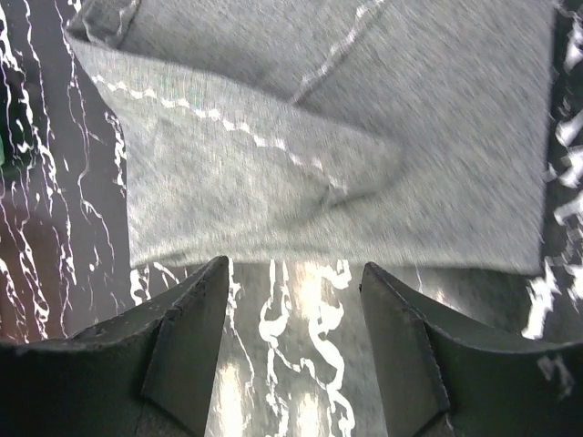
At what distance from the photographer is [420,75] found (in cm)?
17.8

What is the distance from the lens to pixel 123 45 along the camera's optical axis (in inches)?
10.17

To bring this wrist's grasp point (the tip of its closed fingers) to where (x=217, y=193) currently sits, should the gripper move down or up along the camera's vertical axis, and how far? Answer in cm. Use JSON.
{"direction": "up", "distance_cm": 3.6}

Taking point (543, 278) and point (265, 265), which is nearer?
point (543, 278)

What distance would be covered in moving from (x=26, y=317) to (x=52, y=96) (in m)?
0.25

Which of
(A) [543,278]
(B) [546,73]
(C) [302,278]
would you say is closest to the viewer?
(B) [546,73]

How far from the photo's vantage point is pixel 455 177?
0.582 ft

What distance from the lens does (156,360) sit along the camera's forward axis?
0.07 meters

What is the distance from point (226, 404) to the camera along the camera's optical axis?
29.3cm

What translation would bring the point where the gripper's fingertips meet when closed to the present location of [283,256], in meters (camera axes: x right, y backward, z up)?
(-0.005, -0.077, -0.002)

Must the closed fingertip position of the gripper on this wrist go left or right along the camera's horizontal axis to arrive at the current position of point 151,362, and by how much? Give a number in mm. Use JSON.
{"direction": "left", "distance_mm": 28}

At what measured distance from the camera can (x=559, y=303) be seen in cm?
17.8

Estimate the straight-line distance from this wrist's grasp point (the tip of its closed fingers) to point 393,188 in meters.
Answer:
0.07

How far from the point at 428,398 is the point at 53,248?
0.39 meters

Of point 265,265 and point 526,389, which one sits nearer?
point 526,389

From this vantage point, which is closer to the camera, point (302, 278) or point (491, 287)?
point (491, 287)

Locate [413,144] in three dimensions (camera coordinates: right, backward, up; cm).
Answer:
(6.1, -18.3, 4.0)

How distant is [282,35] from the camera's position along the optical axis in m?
0.21

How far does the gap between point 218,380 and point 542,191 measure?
26.1cm

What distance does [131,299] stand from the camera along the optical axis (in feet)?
1.03

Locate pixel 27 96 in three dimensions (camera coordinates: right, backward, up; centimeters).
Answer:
(-24.1, -31.8, 11.3)

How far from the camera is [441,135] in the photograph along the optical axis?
0.580 ft

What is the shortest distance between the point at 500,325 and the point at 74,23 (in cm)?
32.7

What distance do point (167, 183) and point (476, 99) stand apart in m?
0.18

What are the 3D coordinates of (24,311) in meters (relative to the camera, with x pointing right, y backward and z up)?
(-0.306, -0.398, -0.101)

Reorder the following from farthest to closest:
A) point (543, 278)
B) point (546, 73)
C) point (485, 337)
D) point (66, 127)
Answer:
point (66, 127) > point (543, 278) > point (546, 73) > point (485, 337)

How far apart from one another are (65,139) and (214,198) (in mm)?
190
